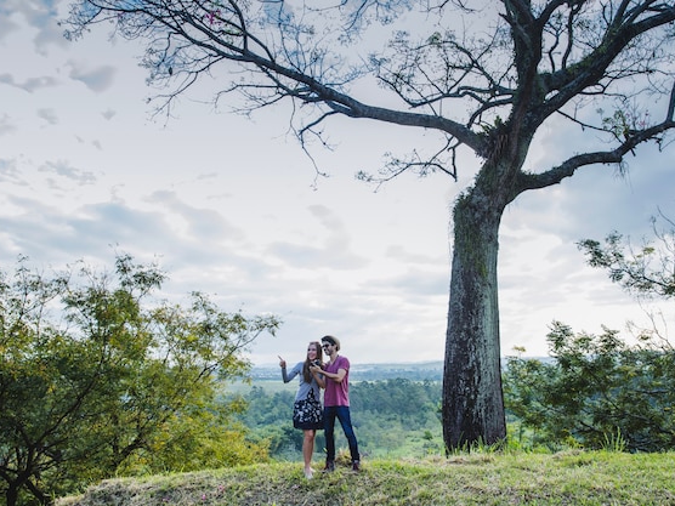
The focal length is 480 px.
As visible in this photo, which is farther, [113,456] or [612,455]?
[113,456]

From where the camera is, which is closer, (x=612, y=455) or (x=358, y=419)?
(x=612, y=455)

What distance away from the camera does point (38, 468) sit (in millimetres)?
11327

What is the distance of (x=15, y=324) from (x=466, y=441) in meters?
10.2

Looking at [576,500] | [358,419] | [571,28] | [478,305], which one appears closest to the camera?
[576,500]

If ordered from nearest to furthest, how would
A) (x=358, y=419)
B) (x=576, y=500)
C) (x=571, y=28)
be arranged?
1. (x=576, y=500)
2. (x=571, y=28)
3. (x=358, y=419)

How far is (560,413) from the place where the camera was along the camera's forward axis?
12217 millimetres

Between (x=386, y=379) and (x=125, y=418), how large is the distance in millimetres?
33449

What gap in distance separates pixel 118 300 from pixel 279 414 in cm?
2533

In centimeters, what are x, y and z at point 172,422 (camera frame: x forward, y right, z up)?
(1357, -457, -473)

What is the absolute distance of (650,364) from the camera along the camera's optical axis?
11.4m

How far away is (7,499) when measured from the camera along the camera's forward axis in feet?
36.4

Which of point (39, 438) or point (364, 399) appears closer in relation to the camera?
point (39, 438)

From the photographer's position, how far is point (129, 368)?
12.2 metres

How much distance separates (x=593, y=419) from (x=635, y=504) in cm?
867

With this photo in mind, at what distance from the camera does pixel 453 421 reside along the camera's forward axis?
6.96m

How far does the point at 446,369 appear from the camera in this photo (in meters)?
7.28

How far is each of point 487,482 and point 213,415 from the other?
12.2 metres

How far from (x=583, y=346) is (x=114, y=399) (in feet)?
38.2

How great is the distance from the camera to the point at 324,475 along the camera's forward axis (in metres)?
5.76

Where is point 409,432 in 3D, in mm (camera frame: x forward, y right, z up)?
(32696, 4916, -12203)

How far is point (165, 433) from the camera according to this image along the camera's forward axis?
1314 centimetres

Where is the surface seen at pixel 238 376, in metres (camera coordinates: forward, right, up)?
(15.59, -3.17, -3.97)
